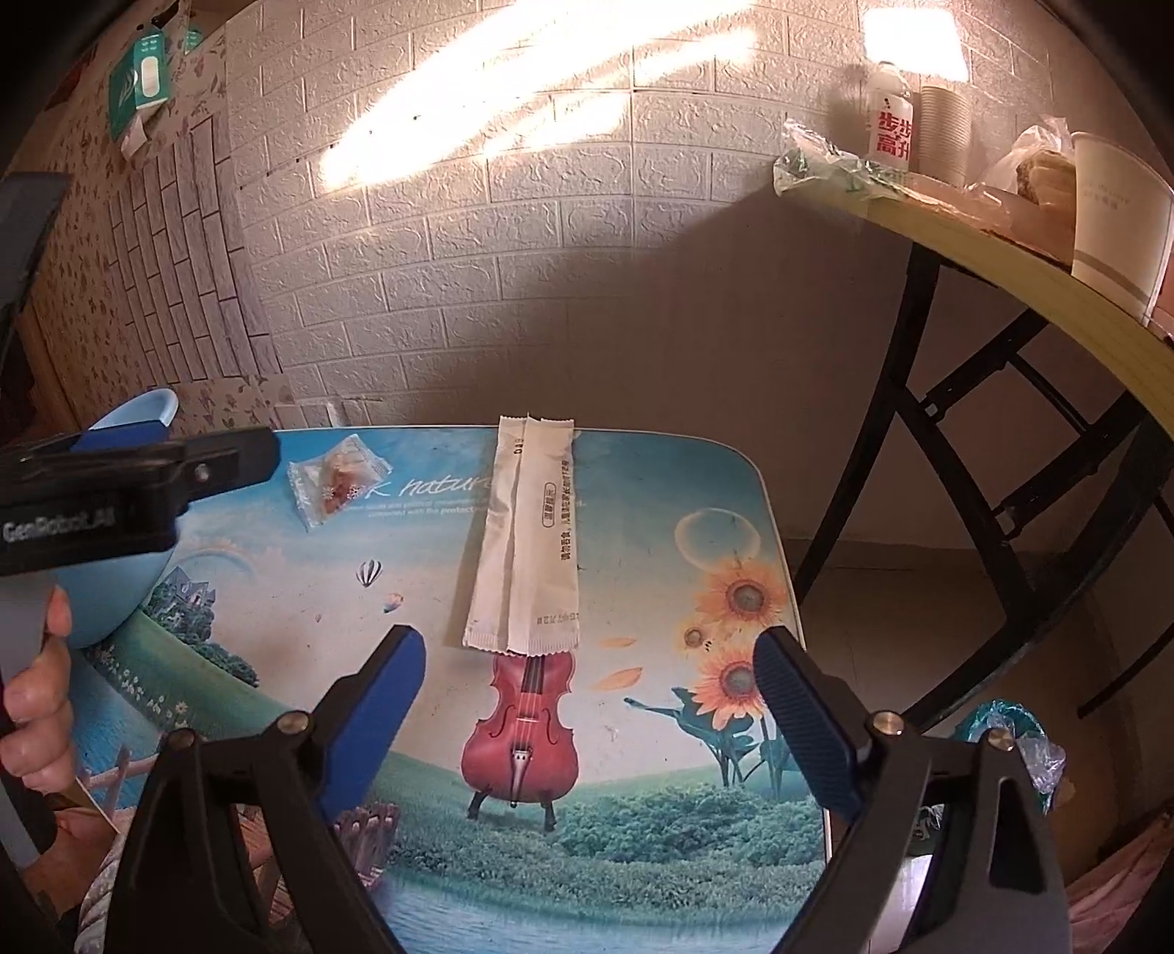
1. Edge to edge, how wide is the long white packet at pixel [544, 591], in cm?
3.2 cm.
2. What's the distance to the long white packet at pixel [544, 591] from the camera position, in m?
0.212 m.
